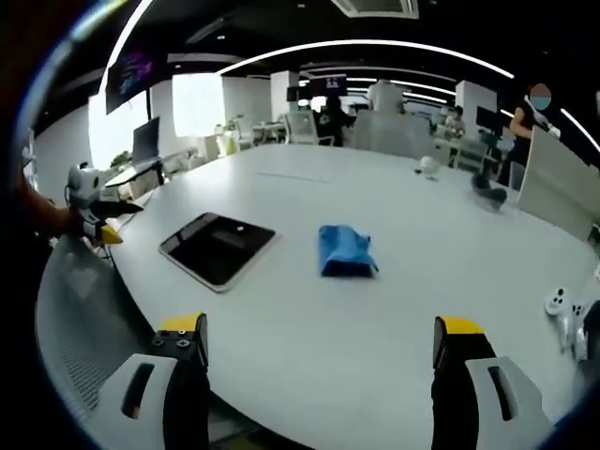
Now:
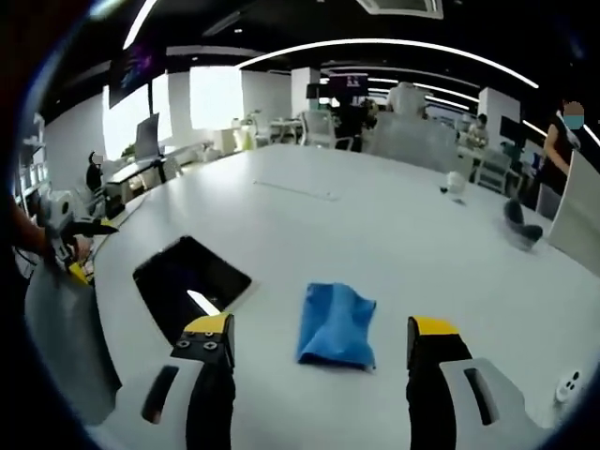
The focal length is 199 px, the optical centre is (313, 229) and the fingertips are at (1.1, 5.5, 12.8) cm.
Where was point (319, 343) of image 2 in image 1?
[336, 254]
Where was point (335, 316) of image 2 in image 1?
[344, 241]
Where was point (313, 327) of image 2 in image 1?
[328, 251]
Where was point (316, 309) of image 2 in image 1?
[328, 241]
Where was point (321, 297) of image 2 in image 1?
[330, 234]
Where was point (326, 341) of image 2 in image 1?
[341, 253]
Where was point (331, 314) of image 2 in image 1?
[340, 243]
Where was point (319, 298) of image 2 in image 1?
[329, 235]
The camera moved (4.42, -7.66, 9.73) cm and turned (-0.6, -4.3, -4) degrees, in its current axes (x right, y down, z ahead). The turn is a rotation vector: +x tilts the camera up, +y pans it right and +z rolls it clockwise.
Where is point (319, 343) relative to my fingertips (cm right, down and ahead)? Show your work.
In image 1: (336, 254)
Lens distortion: too large to triangulate
Depth ≈ 17.3 cm
Right of the camera ≈ 0.6 cm
Down from the camera ≈ 11.3 cm
Offset = (right, down, depth) - fingertips = (0.6, 11.3, 17.3) - (1.1, 5.5, 12.8) = (-0.5, 5.8, 4.5) cm
Between the fingers? no
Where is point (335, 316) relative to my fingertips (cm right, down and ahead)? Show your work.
In image 1: (344, 241)
Lens distortion: too large to triangulate
Depth ≈ 20.3 cm
Right of the camera ≈ 2.5 cm
Down from the camera ≈ 9.6 cm
Offset = (right, down, depth) - fingertips = (2.5, 9.6, 20.3) - (1.1, 5.5, 12.8) = (1.4, 4.1, 7.5) cm
Between the fingers? no
